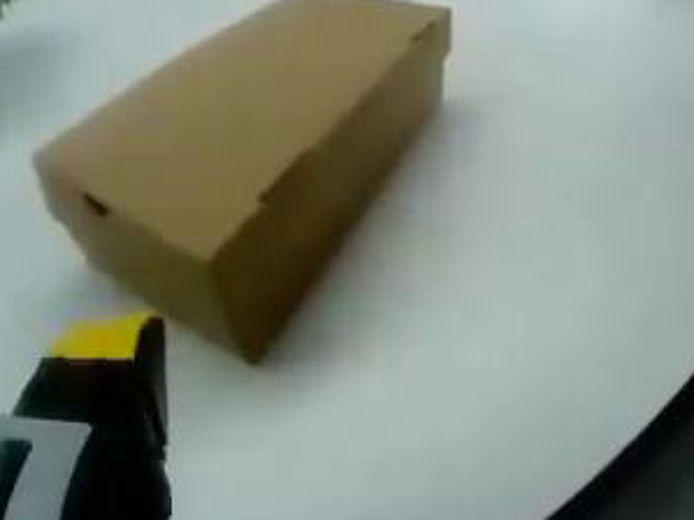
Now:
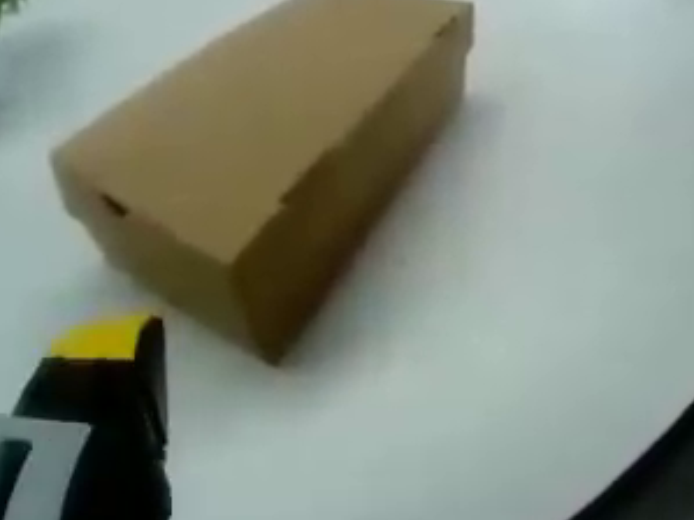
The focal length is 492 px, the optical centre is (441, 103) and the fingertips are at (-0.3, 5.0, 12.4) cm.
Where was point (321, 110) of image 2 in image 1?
[299, 114]
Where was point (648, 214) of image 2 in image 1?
[627, 218]
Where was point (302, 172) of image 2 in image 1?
[280, 173]
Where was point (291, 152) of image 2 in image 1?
[269, 153]
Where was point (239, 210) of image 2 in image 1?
[218, 209]
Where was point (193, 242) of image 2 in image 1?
[172, 240]
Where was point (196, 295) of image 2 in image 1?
[176, 296]
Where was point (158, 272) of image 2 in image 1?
[140, 274]
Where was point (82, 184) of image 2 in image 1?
[65, 185]
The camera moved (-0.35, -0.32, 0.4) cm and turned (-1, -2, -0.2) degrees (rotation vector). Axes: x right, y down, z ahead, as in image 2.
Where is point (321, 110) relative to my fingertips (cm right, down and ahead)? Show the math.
In image 1: (299, 114)
Lens distortion: small
Without the rotation = (299, 114) rotated by (1, 2, 0.2) degrees = (317, 105)
Disparity in y = 105 − 110 = -5 px, too small to triangulate
Depth ≈ 26.2 cm
Right of the camera = (x − centre x) × depth ÷ focal length = (321 − 441) × 26.2 ÷ 492 = -6.4 cm
Down from the camera = (y − centre y) × depth ÷ focal length = (110 − 103) × 26.2 ÷ 492 = 0.4 cm
Offset = (right, down, depth) − fingertips = (-6.4, 0.4, 26.2) − (-0.3, 5.0, 12.4) = (-6.1, -4.6, 13.8) cm
Would closing now pinch that exact spot? no
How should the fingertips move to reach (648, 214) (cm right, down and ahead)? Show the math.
In image 1: (627, 218)
Lens distortion: too large to triangulate
Depth ≈ 32.1 cm
Right of the camera ≈ 14.7 cm
Down from the camera ≈ 7.9 cm
Offset = (right, down, depth) − fingertips = (14.7, 7.9, 32.1) − (-0.3, 5.0, 12.4) = (15.0, 2.9, 19.7) cm
Would closing now pinch that exact spot? no
